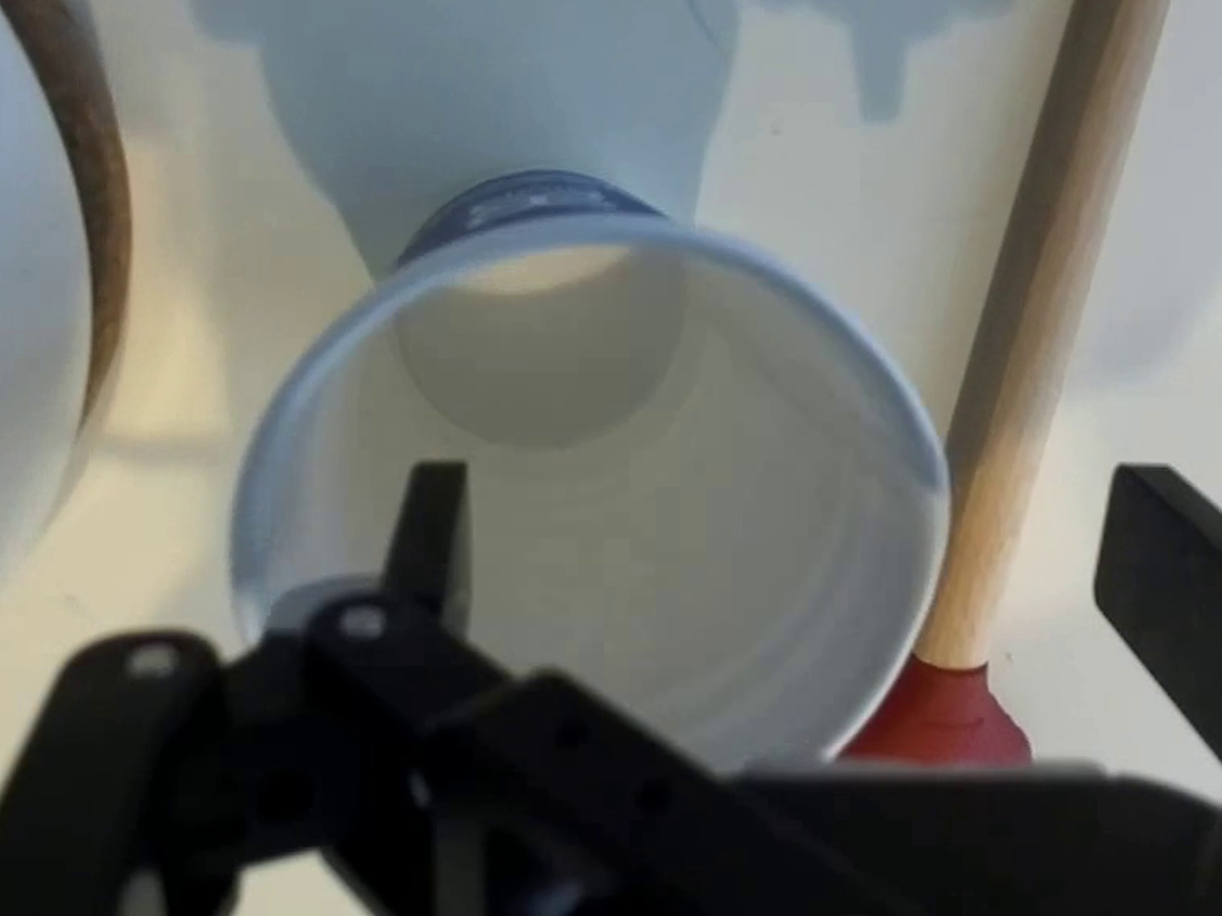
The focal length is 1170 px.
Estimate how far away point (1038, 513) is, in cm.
27.9
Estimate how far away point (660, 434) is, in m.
0.252
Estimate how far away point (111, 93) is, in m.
0.229
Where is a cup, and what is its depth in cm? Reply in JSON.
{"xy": [585, 349], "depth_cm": 25.5}
